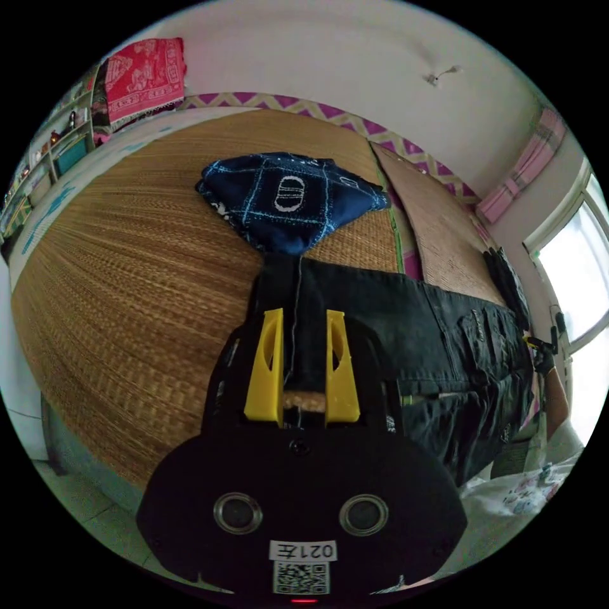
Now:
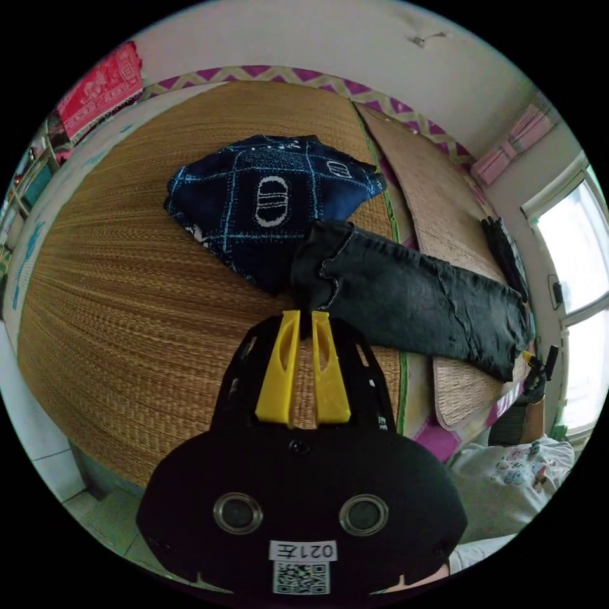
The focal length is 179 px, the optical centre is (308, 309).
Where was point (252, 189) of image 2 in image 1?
[274, 183]
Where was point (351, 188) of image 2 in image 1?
[358, 194]
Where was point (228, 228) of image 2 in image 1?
[249, 206]
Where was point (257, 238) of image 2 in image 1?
[274, 218]
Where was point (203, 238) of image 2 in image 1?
[225, 211]
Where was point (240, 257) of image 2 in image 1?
[256, 229]
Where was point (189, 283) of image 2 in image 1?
[204, 245]
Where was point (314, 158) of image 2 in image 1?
[329, 173]
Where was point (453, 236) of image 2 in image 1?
[454, 258]
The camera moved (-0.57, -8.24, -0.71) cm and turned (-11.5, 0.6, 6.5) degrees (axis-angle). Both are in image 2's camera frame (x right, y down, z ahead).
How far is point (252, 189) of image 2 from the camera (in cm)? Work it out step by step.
In image 1: (274, 183)
Lens distortion: too large to triangulate
Depth ≈ 22.0 cm
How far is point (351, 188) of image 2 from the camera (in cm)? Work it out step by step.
In image 1: (358, 194)
Lens distortion: too large to triangulate
Depth ≈ 24.8 cm
